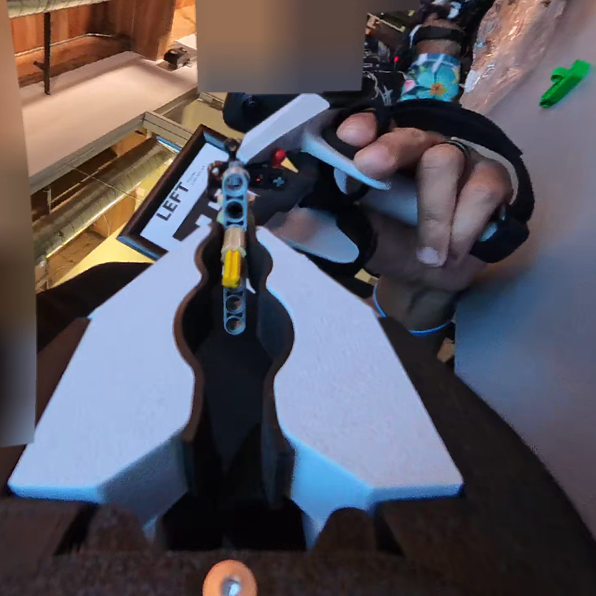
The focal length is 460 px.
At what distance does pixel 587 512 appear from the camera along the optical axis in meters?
0.169

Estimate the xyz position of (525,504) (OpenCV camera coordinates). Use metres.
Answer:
(0.030, 0.028, 0.068)

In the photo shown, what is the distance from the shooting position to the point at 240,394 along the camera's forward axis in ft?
1.139

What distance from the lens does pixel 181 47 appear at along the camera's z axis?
4144 millimetres

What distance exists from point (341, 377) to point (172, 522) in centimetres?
22.1

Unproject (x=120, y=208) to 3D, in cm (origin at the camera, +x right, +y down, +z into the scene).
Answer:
(-179.0, -90.7, 427.8)

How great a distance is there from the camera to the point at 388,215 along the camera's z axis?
0.260 metres

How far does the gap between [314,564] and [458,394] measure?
0.135 ft

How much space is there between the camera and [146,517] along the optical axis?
0.233ft

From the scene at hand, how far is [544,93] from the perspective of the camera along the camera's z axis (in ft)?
1.268

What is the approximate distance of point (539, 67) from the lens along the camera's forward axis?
0.461 m

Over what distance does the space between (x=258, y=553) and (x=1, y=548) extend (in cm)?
3.2

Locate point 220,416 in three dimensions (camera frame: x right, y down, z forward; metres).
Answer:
(-0.060, 0.085, 0.330)

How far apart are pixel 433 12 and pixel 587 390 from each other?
955 millimetres

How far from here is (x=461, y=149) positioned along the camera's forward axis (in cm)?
25.6

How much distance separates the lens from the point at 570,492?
180 millimetres
